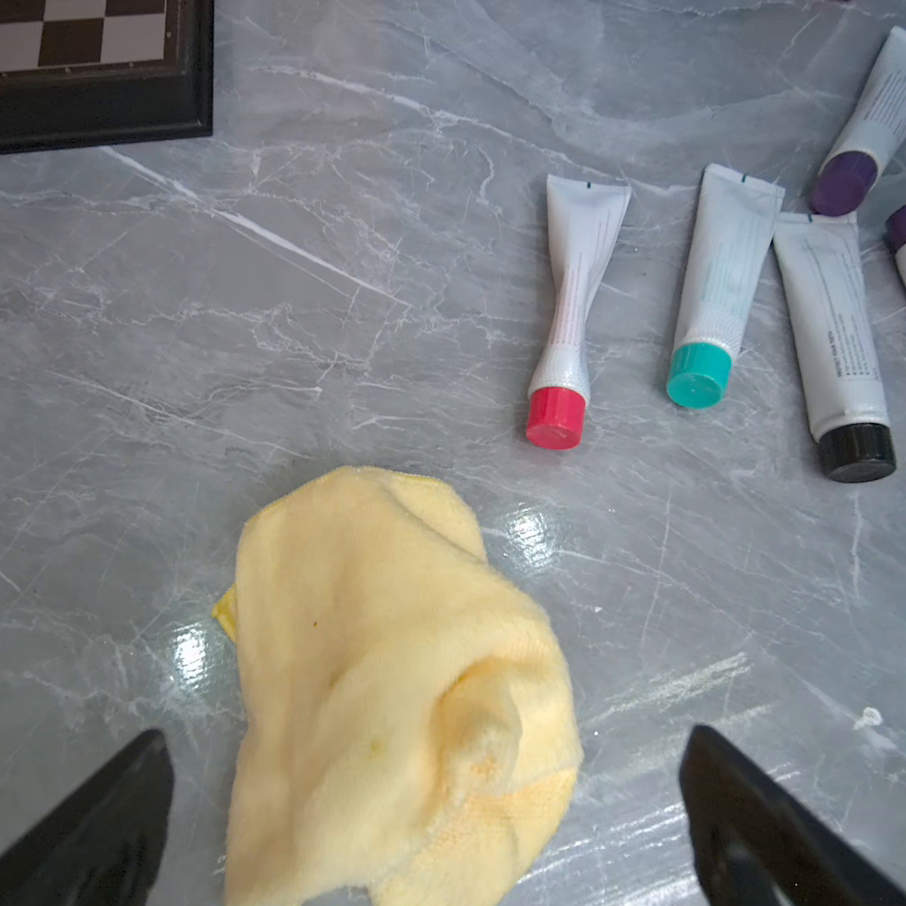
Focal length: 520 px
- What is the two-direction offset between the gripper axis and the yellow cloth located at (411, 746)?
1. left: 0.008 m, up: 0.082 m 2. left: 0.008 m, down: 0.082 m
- 2
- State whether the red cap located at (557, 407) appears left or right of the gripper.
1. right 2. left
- 1
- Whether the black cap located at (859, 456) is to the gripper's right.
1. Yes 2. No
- 1
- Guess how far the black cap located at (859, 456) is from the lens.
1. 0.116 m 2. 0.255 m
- 2
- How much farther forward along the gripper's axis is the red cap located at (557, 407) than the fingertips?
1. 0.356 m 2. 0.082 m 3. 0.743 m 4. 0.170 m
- 4
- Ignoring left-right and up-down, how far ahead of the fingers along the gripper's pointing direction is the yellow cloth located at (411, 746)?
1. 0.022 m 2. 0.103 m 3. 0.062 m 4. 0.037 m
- 3
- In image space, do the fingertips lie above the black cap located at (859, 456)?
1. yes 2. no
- 2
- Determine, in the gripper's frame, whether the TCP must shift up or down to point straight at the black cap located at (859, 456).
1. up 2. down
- 2
